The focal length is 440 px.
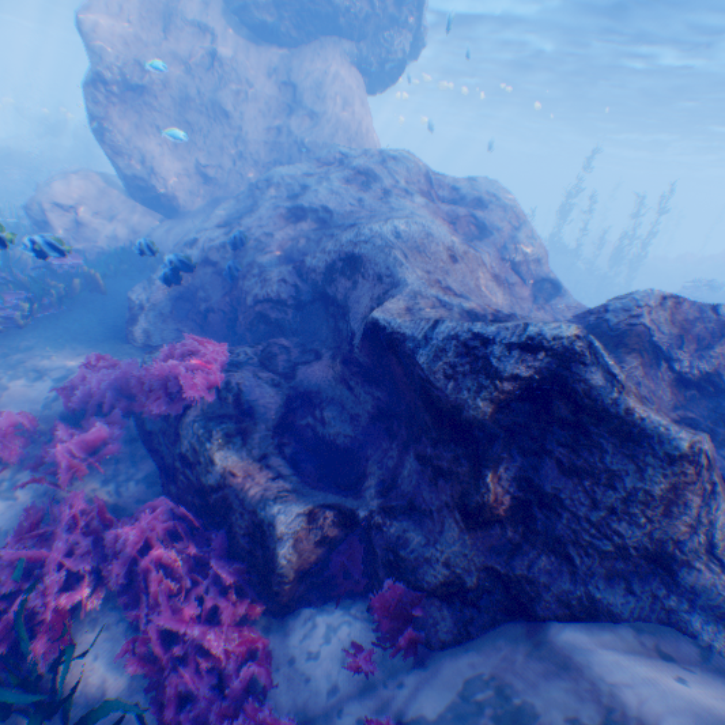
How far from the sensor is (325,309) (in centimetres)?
754

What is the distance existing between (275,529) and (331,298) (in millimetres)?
3919

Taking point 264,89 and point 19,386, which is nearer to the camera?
point 19,386

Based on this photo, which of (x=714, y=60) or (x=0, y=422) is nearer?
(x=0, y=422)

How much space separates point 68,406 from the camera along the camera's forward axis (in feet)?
21.4

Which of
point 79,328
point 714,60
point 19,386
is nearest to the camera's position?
point 19,386

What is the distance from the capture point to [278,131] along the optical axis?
1396cm

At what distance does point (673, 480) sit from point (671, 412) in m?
2.20

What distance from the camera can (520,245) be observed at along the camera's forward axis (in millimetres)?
10203

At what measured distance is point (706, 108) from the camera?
27.6 meters

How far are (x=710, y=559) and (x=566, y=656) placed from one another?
1472 millimetres

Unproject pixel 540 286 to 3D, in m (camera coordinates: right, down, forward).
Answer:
(4.24, -1.82, 10.27)

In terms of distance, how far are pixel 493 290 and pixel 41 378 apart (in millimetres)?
7942

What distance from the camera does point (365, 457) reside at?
5.77 metres

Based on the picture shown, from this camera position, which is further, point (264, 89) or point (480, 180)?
point (264, 89)

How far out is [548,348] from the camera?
404 centimetres

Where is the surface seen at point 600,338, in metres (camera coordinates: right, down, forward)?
(3.18, -0.33, 5.78)

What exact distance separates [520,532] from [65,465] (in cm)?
562

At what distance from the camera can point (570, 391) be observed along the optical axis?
160 inches

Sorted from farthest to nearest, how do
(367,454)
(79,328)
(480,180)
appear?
1. (480,180)
2. (79,328)
3. (367,454)

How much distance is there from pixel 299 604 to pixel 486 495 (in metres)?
2.62

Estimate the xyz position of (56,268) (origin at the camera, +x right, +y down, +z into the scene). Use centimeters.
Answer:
(-754, -233, 1072)

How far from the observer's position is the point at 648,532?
12.5ft
